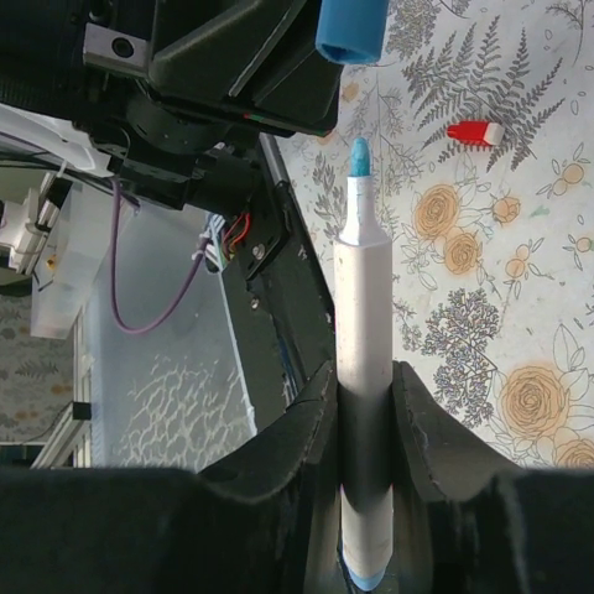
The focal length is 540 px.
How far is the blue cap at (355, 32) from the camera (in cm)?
10.5
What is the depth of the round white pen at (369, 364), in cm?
11.8
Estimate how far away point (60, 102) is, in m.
0.237
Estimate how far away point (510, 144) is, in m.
0.335
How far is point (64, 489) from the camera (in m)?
0.033
